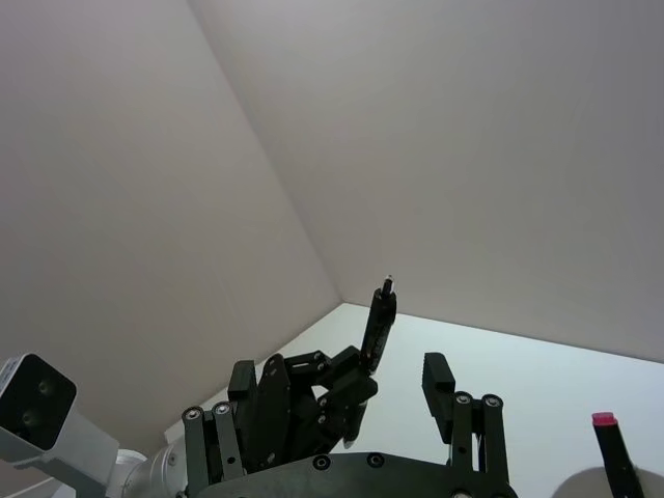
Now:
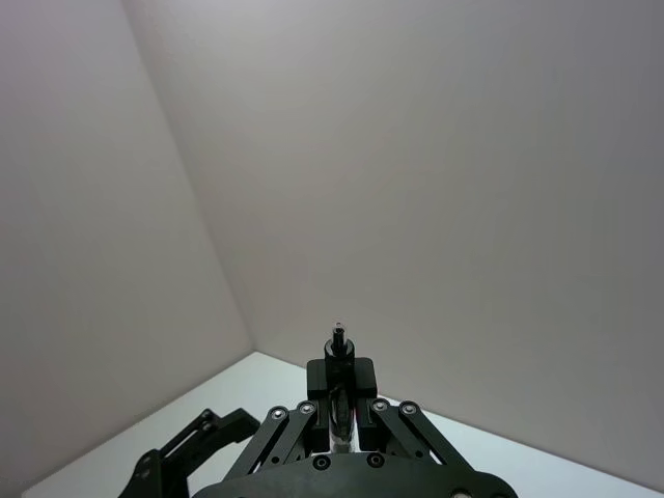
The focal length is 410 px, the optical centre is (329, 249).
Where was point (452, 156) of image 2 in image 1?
[524, 61]
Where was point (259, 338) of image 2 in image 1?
[344, 290]
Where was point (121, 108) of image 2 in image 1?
[191, 87]
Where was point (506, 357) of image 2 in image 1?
[604, 266]
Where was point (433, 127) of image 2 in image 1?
[500, 34]
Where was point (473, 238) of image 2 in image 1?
[555, 145]
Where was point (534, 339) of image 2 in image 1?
[635, 242]
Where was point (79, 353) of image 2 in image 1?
[189, 315]
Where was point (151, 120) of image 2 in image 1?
[218, 94]
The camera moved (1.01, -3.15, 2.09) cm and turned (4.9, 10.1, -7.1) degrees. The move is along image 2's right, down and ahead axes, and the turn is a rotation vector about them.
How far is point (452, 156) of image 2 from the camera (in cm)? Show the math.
Same point in image 1: (524, 61)
Lens distortion: small
With the camera's turn undone = (524, 61) rotated by (-4.9, -10.1, 7.1) degrees = (454, 131)
Parallax in y = 131 − 156 = -25 px
Pixels from centre = 131 − 249 = -118 px
Depth = (focal length × move down − pixels from centre × move ahead) / parallax = (410 × (-3.15) − (-118) × 2.09) / (-25) = (-1291.5 − (-246.62)) / (-25) = -1044.88 / (-25) = 41.8 cm
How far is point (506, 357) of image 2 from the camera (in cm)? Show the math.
Same point in image 1: (604, 266)
Lens distortion: small
With the camera's turn undone = (604, 266) rotated by (-4.9, -10.1, 7.1) degrees = (506, 325)
Parallax in y = 325 − 357 = -32 px
Pixels from centre = 325 − 249 = 76 px
Depth = (focal length × move down − pixels from centre × move ahead) / parallax = (410 × (-3.15) − 76 × 2.09) / (-32) = (-1291.5 − 158.84) / (-32) = -1450.34 / (-32) = 45.3 cm
